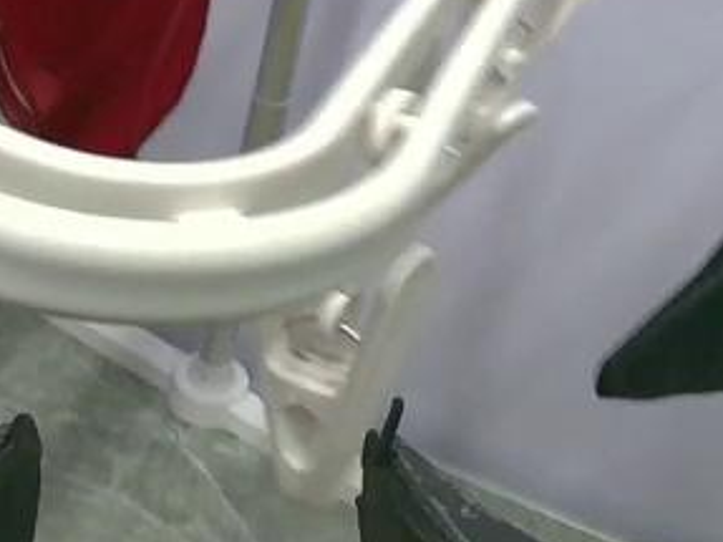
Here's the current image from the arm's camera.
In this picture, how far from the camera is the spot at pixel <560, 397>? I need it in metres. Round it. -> 0.76
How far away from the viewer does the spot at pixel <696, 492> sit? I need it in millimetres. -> 761
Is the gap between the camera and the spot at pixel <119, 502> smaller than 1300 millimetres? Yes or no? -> Yes.
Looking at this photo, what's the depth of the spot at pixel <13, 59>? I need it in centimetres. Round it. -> 45
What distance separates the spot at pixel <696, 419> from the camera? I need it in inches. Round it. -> 29
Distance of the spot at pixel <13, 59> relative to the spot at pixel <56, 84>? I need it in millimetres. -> 23
